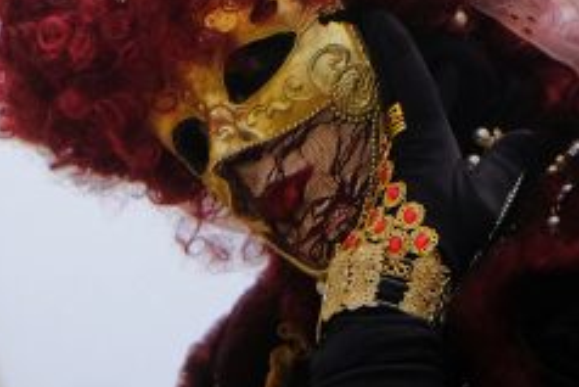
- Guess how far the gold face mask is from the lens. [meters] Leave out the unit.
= 2.57
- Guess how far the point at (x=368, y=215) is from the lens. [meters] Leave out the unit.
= 2.51
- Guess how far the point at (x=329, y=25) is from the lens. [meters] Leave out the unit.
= 2.59
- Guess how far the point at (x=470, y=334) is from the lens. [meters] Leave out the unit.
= 2.44
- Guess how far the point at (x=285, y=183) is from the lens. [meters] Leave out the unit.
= 2.57
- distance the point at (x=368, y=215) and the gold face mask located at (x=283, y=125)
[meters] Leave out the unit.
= 0.10
